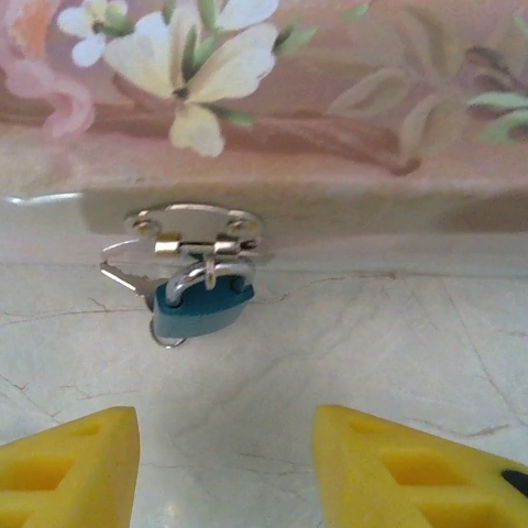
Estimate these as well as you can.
How far do the arm's fingertips sit from the tin @ (x=310, y=99)?
6.7 cm

